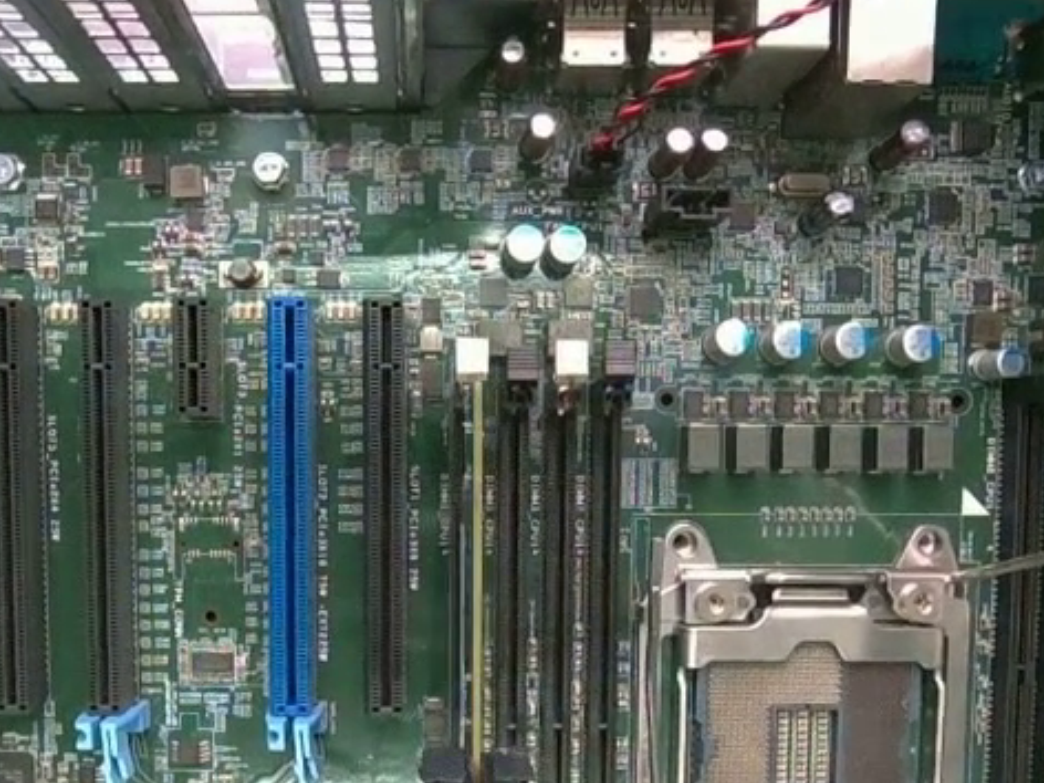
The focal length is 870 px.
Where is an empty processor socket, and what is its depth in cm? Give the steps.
Pixel: (804, 737)
Opposite edges: (680, 722), (967, 722)
Apparent span = 967 − 680 = 287 px
Real span ≈ 6.7 cm
Distance = focal length × real span / apparent span = 870 × 6.7 / 287 = 20.3 cm
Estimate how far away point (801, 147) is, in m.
0.19
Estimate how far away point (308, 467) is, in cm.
19.1
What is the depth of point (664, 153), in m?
0.18
